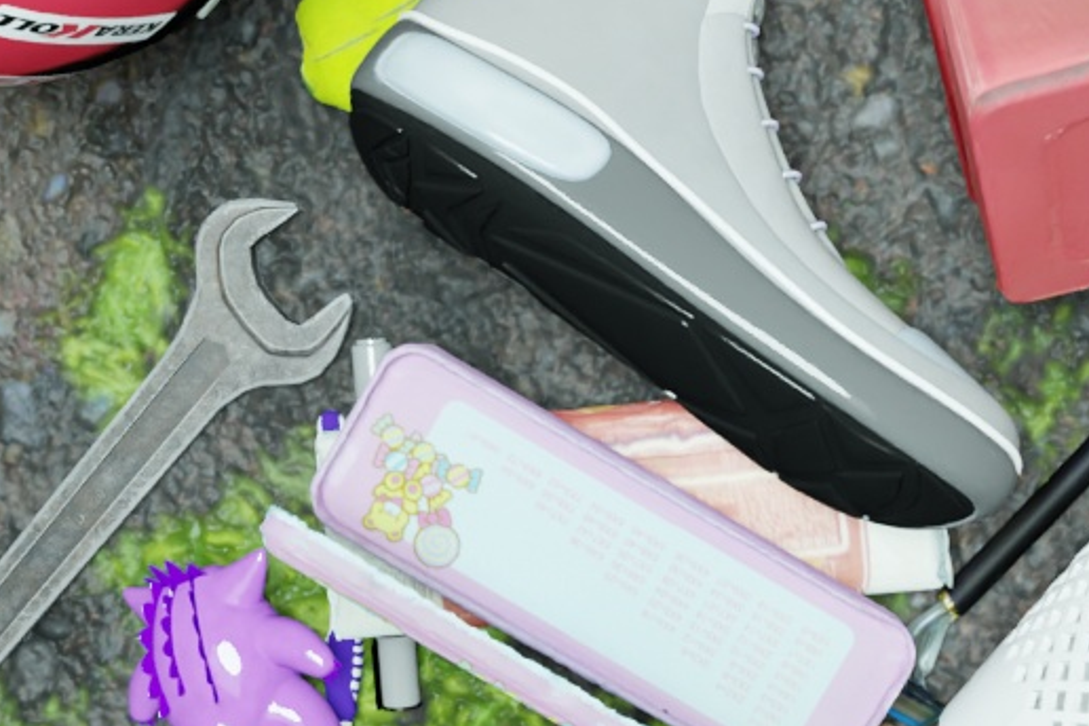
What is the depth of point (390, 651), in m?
0.721
